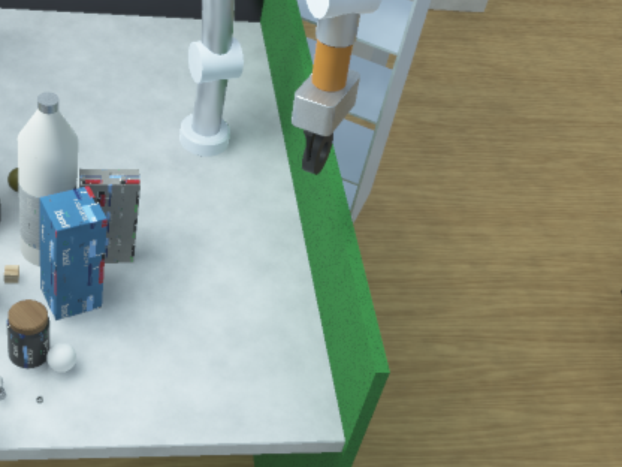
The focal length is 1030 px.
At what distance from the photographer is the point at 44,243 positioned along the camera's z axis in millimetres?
1500

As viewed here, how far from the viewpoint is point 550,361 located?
2.555 metres

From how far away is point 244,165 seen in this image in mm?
1883

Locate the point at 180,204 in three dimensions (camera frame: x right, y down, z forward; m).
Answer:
(-0.228, -0.051, 1.783)

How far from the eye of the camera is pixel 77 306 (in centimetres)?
155.9

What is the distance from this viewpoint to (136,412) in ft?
4.836

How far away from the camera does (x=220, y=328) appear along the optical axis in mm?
1610

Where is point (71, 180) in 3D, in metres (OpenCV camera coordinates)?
(-0.359, -0.080, 1.522)

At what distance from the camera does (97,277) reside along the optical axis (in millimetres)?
1535

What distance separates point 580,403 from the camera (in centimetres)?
248.1

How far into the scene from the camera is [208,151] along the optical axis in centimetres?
186.7
